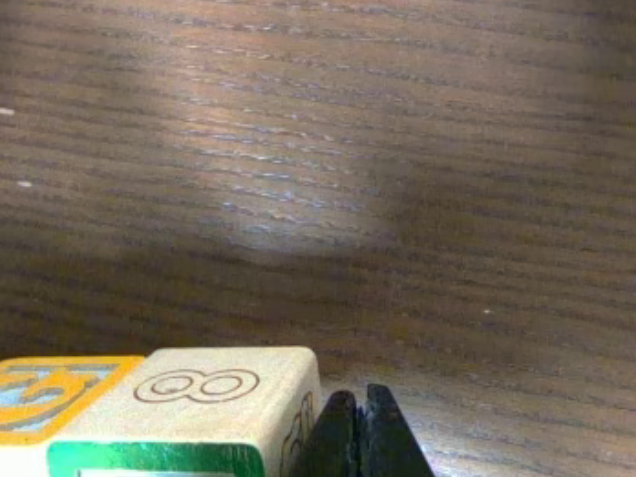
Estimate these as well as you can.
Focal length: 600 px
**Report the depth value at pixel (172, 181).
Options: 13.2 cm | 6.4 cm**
13.2 cm

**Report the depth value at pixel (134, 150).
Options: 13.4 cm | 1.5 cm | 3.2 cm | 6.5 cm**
13.4 cm

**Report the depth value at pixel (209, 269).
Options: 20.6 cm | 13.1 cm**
13.1 cm

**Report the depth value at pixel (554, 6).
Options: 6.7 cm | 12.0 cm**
12.0 cm

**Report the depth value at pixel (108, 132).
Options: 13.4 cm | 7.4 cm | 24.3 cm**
13.4 cm

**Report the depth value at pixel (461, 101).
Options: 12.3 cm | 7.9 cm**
12.3 cm

